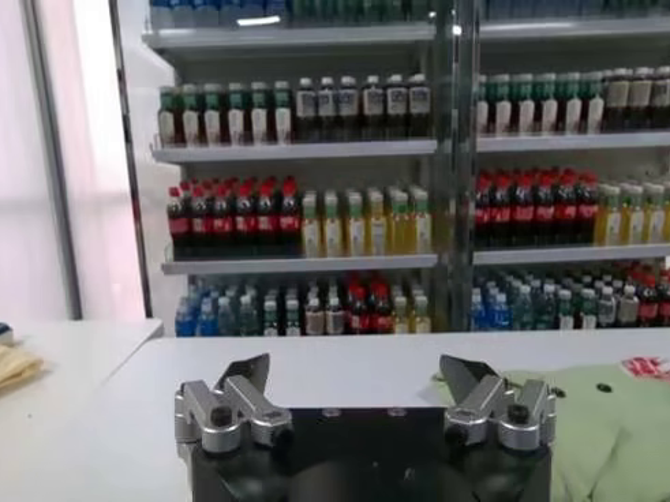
From this vantage point, how far off is the shirt seen at (655, 424)? In centimeters, please. Digits only.
Answer:
41
what depth is the spot at pixel (461, 229) at
In centimeters, please. Digits only.
Answer:
135
Looking at this photo, what's the depth of the spot at pixel (131, 98)? In centimeters, please. Digits only.
Answer:
137
Tell me the distance from the camera to the spot at pixel (274, 202). In centimeters, please. Digits only.
Answer:
145
The spot at pixel (595, 202) or the spot at pixel (73, 293): which one is farther away from the camera?
Answer:
spot at pixel (73, 293)
Report the depth value at the spot at pixel (576, 184). In centimeters, please. Digits only.
Answer:
147
distance the shirt seen at (655, 424) and the spot at pixel (595, 202)
In centimeters, please. Digits only.
Answer:
123
I'd like the distance from the camera to the spot at pixel (419, 139). In centimeters, please. Digits only.
Answer:
144
